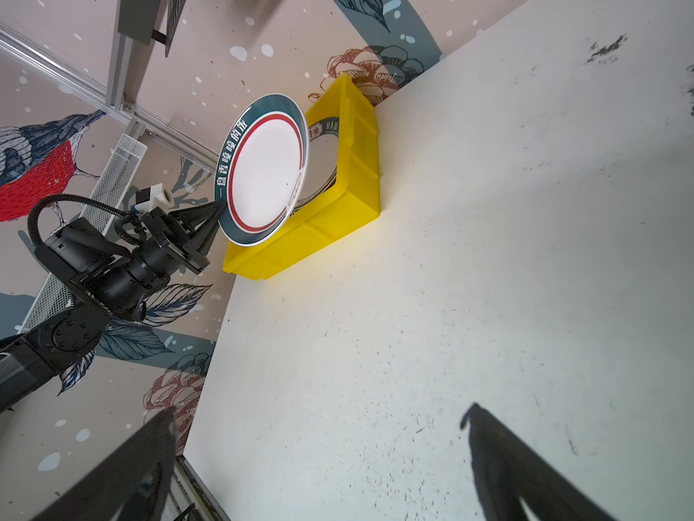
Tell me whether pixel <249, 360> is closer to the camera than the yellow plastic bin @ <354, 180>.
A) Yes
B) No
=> B) No
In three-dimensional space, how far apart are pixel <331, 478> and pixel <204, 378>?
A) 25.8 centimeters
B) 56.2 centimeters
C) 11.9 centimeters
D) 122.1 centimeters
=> B) 56.2 centimeters
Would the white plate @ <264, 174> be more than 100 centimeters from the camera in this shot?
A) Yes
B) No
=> B) No
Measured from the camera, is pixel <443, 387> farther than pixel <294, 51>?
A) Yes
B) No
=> B) No
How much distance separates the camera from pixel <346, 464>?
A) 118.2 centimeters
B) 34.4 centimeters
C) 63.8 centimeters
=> B) 34.4 centimeters
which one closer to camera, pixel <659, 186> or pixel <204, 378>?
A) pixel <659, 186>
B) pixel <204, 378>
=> A) pixel <659, 186>
